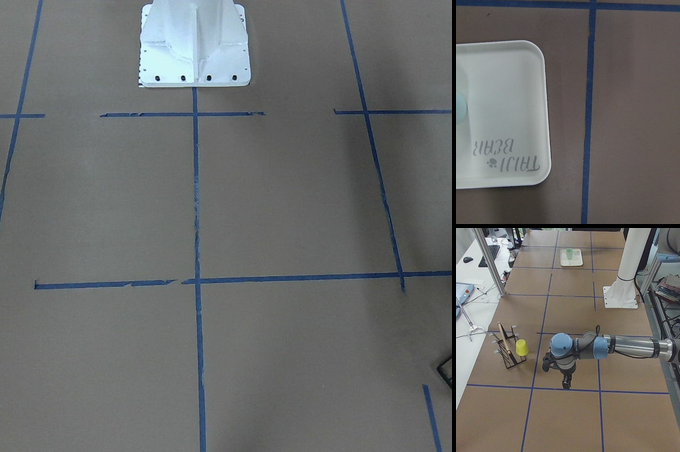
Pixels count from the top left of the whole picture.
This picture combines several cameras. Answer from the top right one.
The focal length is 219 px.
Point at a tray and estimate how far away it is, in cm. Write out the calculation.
Location: (505, 91)
Opposite edges: (475, 43), (483, 187)
Span in pixels = sqrt((483 - 475)^2 + (187 - 43)^2) = 144 px
True span: about 22.5 cm
Depth = focal length * true span / span in pixels = 219 * 22.5 / 144 = 34.2 cm
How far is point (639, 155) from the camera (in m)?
0.351
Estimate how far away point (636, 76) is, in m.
0.341
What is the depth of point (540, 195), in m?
0.356
